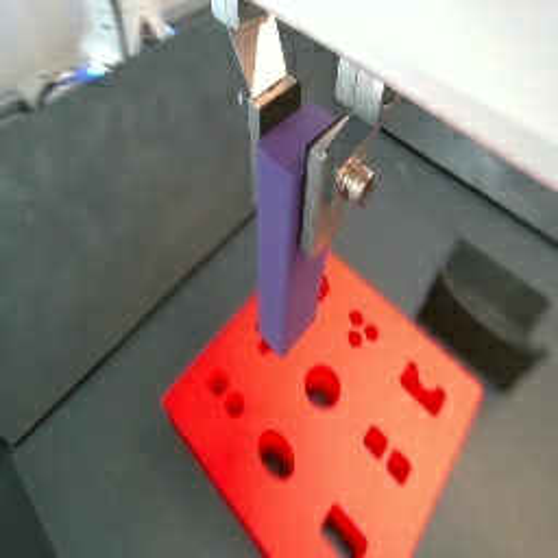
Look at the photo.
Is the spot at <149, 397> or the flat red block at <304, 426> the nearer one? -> flat red block at <304, 426>
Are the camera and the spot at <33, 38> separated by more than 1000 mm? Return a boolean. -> False
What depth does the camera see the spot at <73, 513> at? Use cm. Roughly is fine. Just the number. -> 33
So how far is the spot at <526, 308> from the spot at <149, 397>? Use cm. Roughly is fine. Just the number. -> 46
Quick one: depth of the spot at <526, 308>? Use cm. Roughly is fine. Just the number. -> 42
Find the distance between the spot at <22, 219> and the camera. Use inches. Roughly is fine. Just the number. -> 13
